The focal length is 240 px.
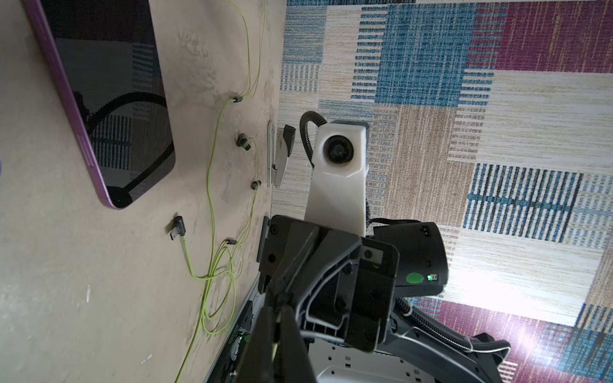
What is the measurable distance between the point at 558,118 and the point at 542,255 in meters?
0.309

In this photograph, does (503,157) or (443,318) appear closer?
(503,157)

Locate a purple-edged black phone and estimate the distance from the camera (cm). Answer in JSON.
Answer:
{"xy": [113, 87], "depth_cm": 12.4}

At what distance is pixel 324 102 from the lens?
61.7 cm

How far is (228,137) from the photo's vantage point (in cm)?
30.6

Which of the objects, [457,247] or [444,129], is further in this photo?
[457,247]

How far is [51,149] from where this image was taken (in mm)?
104

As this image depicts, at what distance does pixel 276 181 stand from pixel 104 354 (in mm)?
452

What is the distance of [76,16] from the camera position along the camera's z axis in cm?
10.0

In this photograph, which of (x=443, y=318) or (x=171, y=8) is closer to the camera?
(x=171, y=8)

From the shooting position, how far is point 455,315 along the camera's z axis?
0.720 m

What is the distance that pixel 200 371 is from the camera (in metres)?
0.309

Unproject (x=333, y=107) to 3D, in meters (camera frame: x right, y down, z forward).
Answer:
(0.064, -0.204, 0.618)

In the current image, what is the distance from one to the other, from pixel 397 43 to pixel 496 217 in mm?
468

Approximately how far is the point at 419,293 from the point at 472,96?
53.4cm

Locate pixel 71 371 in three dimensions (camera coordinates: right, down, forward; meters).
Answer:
(-0.139, 0.099, 0.130)

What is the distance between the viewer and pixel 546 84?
0.576 meters

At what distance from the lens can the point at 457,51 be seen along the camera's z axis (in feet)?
1.877
